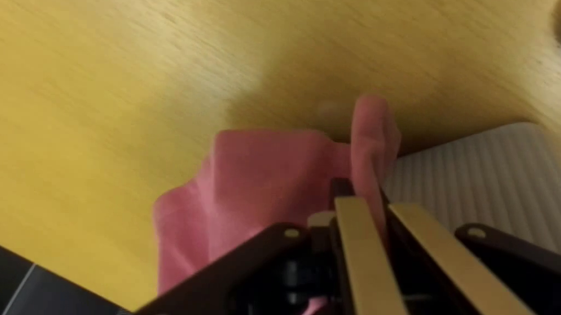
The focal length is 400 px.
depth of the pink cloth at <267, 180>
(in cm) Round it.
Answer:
Approximately 20 cm.
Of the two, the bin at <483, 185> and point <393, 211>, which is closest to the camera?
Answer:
Point <393, 211>.
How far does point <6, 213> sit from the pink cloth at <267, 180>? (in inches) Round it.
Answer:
Approximately 16 in.
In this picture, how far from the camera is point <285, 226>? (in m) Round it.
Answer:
Approximately 0.12 m.
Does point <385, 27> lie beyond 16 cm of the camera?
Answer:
Yes.
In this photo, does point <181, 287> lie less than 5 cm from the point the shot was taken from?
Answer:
No.
